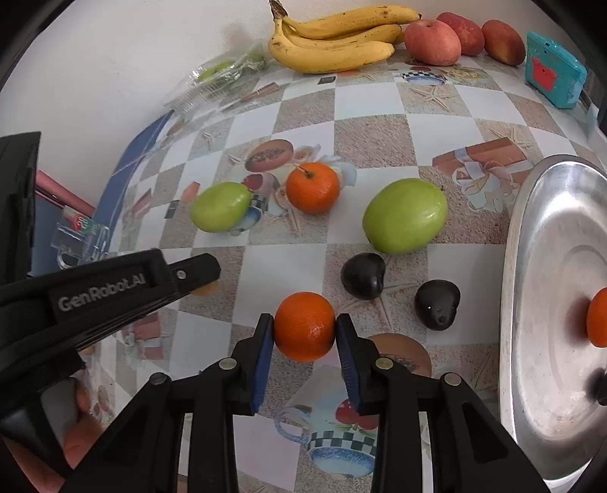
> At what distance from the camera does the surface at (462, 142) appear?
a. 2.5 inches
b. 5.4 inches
b. 5.4 inches
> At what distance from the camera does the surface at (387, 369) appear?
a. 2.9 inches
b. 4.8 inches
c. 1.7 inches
a. 2.9 inches
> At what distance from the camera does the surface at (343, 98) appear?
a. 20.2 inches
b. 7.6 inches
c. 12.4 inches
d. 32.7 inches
b. 7.6 inches
